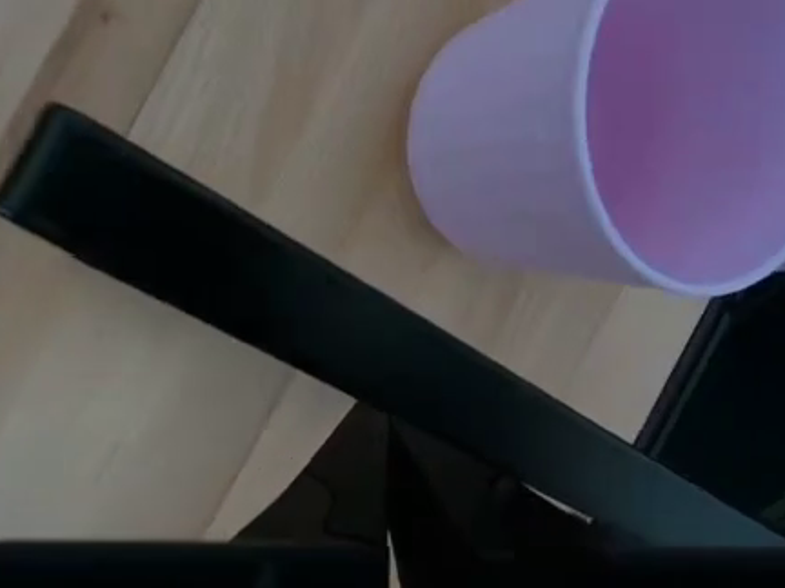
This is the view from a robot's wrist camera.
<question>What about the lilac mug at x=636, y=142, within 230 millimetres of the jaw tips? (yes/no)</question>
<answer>Yes.</answer>
